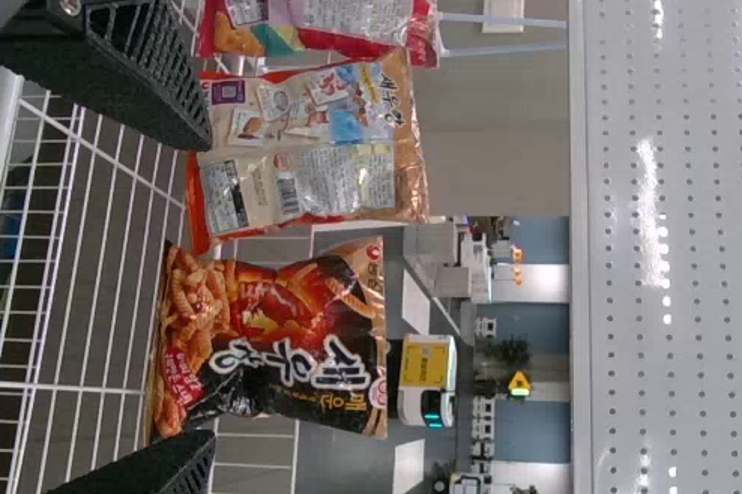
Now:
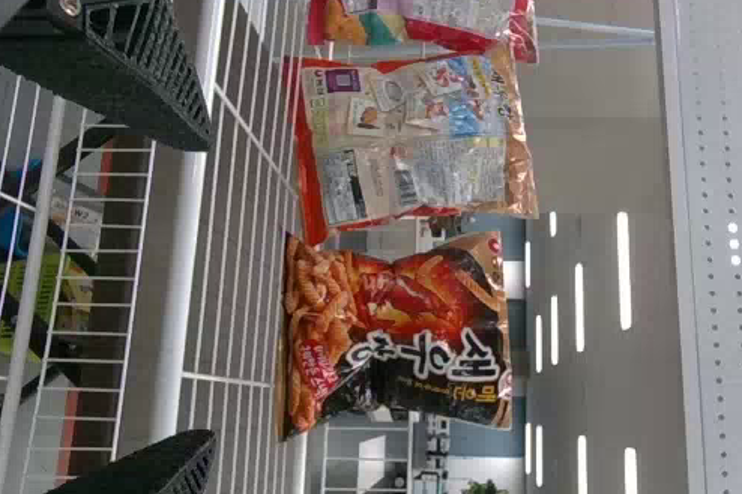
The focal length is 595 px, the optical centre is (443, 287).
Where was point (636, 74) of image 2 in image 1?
hidden
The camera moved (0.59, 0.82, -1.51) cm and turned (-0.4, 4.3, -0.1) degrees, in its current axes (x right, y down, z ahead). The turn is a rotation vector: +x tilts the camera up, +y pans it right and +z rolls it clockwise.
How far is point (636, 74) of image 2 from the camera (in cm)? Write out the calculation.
In image 1: hidden, so can't triangulate
Estimated depth ≈ 169.2 cm
